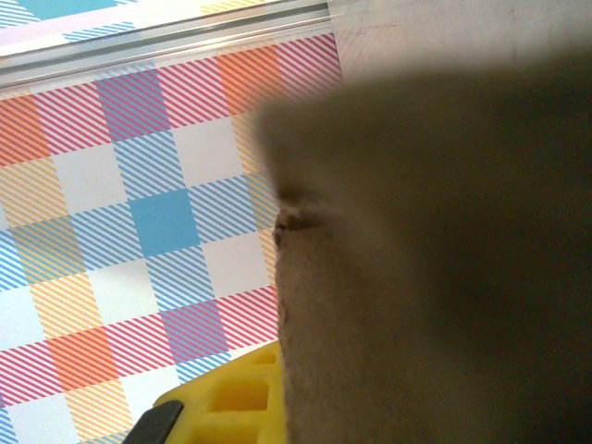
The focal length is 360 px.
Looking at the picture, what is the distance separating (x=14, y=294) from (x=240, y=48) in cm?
49.4

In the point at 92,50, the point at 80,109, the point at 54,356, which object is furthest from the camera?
the point at 54,356

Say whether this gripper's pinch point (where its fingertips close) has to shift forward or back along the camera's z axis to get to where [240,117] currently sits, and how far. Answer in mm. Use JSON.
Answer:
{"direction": "forward", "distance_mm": 442}

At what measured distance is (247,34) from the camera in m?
0.51

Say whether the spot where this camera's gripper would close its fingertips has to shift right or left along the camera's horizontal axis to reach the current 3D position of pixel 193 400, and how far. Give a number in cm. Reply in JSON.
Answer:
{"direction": "left", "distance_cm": 1.9}

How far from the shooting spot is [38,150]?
51.6 centimetres

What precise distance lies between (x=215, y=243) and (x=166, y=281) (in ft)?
0.31

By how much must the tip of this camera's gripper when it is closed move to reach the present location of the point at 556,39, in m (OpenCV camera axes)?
(0.114, -0.115, 0.064)

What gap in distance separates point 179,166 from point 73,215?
0.17 m

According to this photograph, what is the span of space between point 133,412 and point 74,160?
398 millimetres

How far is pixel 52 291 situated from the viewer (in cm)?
54.1

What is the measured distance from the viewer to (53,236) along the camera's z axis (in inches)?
20.93

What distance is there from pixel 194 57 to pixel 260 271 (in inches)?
12.92

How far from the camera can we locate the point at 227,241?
55.3 cm

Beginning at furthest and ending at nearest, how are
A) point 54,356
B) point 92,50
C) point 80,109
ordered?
1. point 54,356
2. point 80,109
3. point 92,50

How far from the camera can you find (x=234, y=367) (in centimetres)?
7.7

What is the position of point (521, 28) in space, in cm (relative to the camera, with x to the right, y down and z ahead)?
(11.1, -9.4, 17.4)

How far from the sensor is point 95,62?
1.605ft

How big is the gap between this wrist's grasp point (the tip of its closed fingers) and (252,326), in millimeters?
498

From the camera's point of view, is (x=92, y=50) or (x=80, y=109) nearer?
(x=92, y=50)

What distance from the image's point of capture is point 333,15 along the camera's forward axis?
461 millimetres

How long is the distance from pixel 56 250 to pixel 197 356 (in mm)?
265

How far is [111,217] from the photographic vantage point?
0.54 meters

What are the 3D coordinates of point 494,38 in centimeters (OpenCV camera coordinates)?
(10.9, -9.9, 19.3)

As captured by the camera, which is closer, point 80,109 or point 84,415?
point 80,109

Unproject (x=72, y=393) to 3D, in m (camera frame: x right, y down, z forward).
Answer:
(-0.341, 0.265, 0.560)
